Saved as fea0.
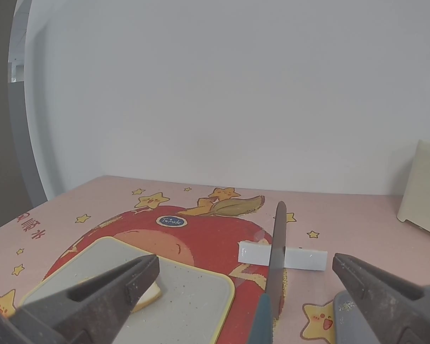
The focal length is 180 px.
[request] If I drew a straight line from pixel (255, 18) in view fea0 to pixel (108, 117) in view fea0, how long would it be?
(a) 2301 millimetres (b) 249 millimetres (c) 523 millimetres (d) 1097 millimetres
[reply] c
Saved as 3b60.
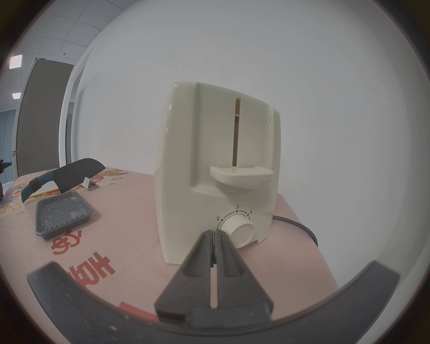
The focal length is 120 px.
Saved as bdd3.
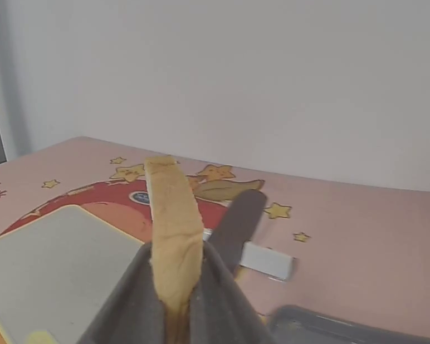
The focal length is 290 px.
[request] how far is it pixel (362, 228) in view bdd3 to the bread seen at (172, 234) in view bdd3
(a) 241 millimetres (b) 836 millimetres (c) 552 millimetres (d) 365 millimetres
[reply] d
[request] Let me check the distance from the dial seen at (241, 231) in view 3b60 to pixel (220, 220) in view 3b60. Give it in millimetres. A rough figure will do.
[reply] 19 millimetres
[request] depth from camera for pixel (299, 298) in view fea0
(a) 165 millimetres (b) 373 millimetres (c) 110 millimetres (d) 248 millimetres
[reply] a
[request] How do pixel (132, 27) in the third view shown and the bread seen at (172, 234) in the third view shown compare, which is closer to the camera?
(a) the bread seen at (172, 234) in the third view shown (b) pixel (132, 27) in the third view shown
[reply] a
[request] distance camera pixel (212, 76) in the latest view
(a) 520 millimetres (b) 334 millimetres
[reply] a
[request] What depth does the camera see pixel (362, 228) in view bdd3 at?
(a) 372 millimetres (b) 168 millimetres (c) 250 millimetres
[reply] a
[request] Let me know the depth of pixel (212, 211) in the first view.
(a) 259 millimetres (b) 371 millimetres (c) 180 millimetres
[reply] b
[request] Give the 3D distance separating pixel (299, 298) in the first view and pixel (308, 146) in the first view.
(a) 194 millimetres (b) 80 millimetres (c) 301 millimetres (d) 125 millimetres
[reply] c
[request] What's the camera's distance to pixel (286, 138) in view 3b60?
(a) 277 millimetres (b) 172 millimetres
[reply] a
